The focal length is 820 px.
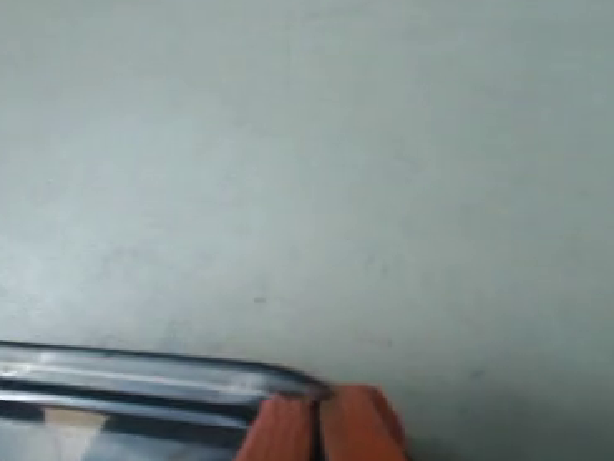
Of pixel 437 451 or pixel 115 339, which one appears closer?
pixel 437 451

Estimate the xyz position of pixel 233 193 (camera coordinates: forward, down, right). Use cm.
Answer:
(21.3, -1.0, -1.9)

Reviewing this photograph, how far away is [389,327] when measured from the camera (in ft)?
0.620

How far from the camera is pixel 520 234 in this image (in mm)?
179

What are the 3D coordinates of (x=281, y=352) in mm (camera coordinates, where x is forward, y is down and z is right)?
(200, 30, -6)

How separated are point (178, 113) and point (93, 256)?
4.6cm

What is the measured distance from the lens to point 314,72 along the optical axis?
0.208 metres

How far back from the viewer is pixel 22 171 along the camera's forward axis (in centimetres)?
24.6

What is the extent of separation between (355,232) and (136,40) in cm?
9.0

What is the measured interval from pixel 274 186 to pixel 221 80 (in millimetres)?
35

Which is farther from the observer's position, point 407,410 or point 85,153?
point 85,153

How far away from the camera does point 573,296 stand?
17.3cm

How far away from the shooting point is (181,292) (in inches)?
8.48

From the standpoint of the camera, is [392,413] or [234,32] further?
[234,32]

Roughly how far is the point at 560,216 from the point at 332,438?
97mm

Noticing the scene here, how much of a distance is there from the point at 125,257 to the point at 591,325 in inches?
4.83

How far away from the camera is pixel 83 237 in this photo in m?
0.232

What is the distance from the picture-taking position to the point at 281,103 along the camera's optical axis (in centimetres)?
21.1

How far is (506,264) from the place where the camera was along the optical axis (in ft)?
0.590

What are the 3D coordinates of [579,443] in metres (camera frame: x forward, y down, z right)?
(0.168, 0.044, 0.056)

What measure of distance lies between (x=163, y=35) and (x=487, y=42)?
9.2 centimetres
